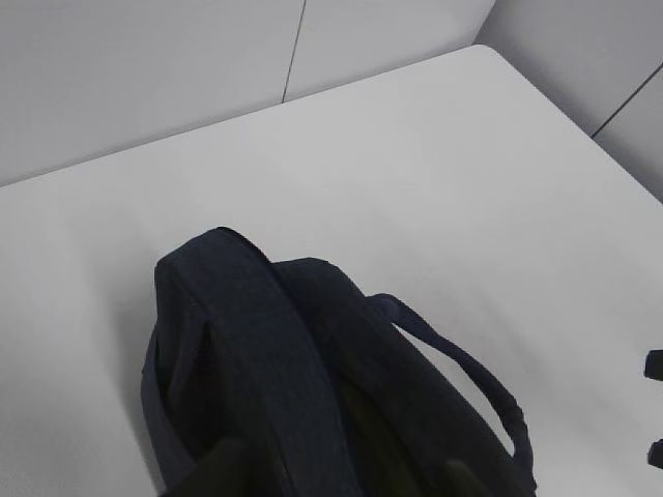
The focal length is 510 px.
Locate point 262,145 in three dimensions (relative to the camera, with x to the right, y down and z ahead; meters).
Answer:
(-0.076, -0.096, 0.564)

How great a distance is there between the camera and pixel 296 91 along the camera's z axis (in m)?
0.622

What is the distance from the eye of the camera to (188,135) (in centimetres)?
54.3

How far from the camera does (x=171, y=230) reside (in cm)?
48.2

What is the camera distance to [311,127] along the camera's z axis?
1.959ft

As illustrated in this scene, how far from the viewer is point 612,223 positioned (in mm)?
634

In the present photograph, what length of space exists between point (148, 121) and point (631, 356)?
0.554 m

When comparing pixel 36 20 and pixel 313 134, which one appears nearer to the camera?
pixel 36 20

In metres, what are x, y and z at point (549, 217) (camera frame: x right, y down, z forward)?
(0.260, -0.016, 0.610)

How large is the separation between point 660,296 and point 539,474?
282 millimetres

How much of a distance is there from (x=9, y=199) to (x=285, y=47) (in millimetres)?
306

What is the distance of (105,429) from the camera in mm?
384

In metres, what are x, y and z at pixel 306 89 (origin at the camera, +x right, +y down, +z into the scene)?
(-0.031, -0.175, 0.629)

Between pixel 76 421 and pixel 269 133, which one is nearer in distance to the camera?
pixel 76 421

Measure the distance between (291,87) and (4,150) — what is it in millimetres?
304

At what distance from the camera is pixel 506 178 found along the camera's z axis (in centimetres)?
62.7

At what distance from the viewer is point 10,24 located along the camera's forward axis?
0.362m

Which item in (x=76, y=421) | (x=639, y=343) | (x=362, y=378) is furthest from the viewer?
(x=639, y=343)

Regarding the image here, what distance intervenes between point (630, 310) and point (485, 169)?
22.4 centimetres

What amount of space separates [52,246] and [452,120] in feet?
1.571

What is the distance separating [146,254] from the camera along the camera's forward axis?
1.523ft

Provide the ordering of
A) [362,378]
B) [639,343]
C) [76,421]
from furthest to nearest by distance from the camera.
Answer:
[639,343], [76,421], [362,378]

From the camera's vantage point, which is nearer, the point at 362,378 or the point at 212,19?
the point at 362,378
